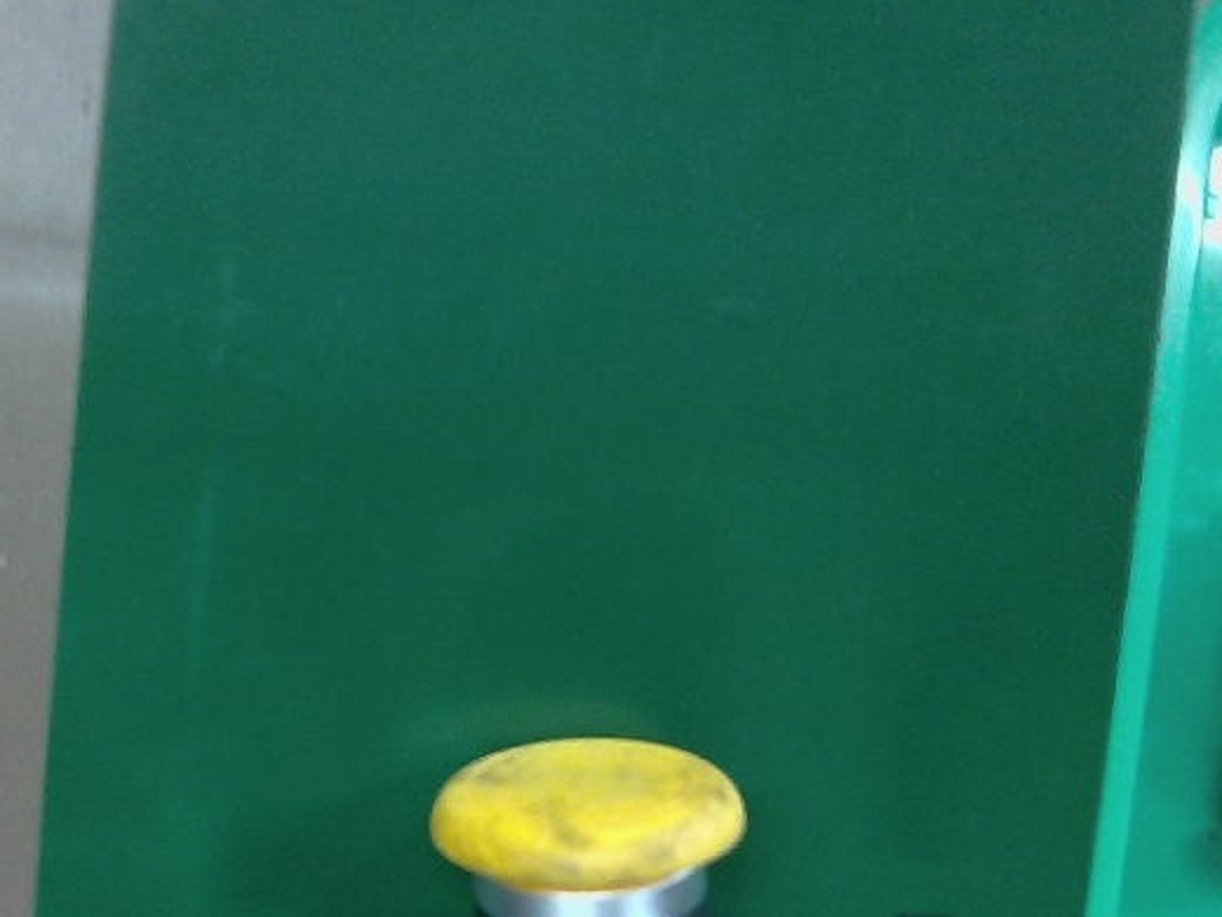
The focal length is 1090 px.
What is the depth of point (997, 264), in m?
0.152
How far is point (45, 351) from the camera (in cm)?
20.9
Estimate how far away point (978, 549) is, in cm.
15.4
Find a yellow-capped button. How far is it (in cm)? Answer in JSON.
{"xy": [560, 814], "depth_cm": 13.0}
